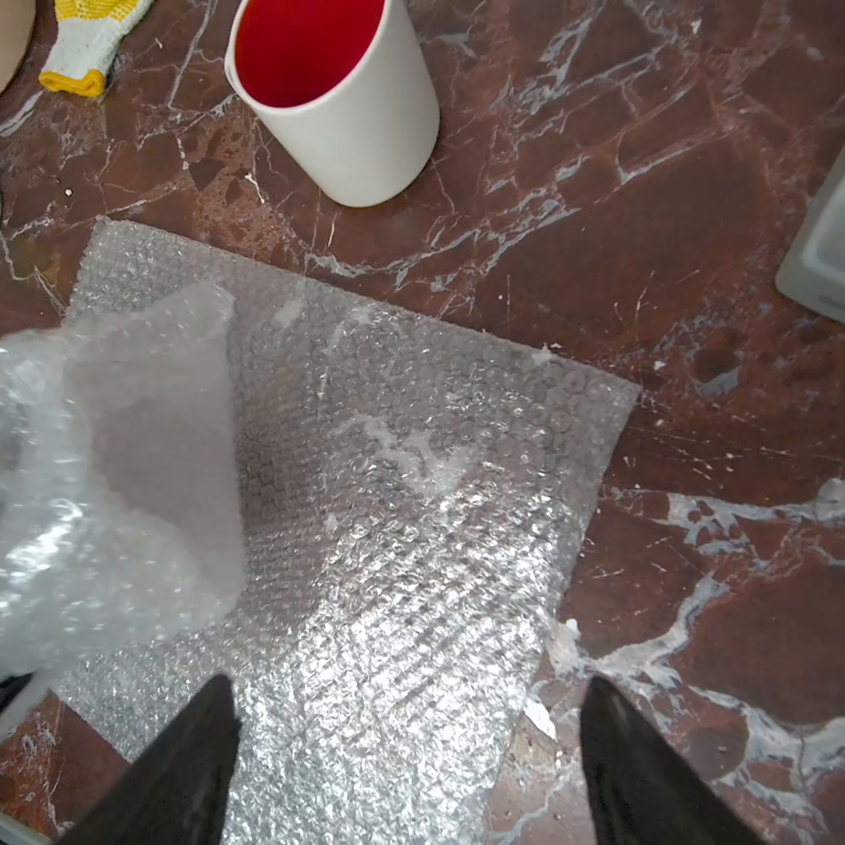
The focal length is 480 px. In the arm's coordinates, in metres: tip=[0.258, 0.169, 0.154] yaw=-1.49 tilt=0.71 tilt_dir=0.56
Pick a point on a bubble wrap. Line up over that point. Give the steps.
Bubble wrap: pixel (426, 441)
Going straight down, the gripper lands at: (515, 586)
Offset right in the image: about -0.046 m
Offset up in the image: about 0.067 m
Image right, in the arm's axes = (cos(yaw), sin(yaw)) = (cos(-1.49), sin(-1.49)) = (0.081, -0.997)
Image up, in the arm's axes = (-sin(yaw), cos(yaw)) = (0.997, 0.081)
Move = offset right * image right + offset up * image up = -0.046 * (0.081, -0.997) + 0.067 * (0.997, 0.081) = (0.063, 0.051) m
Target = tip + move = (0.258, 0.169) + (0.063, 0.051) = (0.321, 0.220) m
Length of the move = sqrt(0.063^2 + 0.051^2) = 0.081 m
Lined up to begin with (within 0.02 m)? 0.081 >= 0.02, so no
